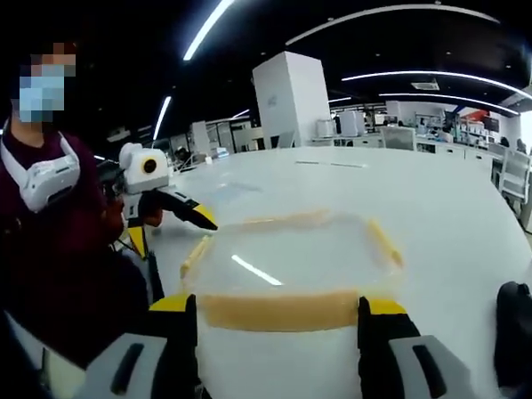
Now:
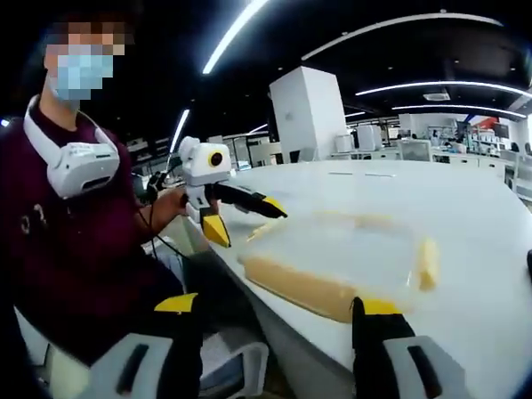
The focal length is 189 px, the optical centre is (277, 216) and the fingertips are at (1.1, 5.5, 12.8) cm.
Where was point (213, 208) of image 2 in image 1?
[143, 217]
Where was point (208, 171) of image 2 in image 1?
[144, 178]
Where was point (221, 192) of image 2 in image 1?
[156, 200]
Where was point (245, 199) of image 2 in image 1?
[180, 207]
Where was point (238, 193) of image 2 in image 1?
[174, 201]
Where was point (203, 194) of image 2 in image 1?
[137, 203]
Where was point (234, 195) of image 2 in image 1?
[170, 202]
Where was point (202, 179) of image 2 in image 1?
[138, 187]
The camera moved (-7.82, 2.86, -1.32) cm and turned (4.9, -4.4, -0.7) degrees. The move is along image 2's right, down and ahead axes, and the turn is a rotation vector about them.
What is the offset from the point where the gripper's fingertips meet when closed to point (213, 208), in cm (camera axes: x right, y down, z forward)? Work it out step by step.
Same point in image 1: (143, 217)
Lens distortion: too large to triangulate
Depth by eye ≈ 25.9 cm
Right of the camera ≈ -9.3 cm
Down from the camera ≈ -1.1 cm
Offset = (right, down, depth) - fingertips = (-9.3, -1.1, 25.9) - (1.1, 5.5, 12.8) = (-10.4, -6.6, 13.1) cm
Between the fingers? no
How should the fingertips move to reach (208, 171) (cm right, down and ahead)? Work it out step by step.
Same point in image 1: (144, 178)
Lens distortion: too large to triangulate
Depth by eye ≈ 28.9 cm
Right of the camera ≈ -11.4 cm
Down from the camera ≈ -7.5 cm
Offset = (right, down, depth) - fingertips = (-11.4, -7.5, 28.9) - (1.1, 5.5, 12.8) = (-12.5, -13.0, 16.1) cm
Between the fingers? no
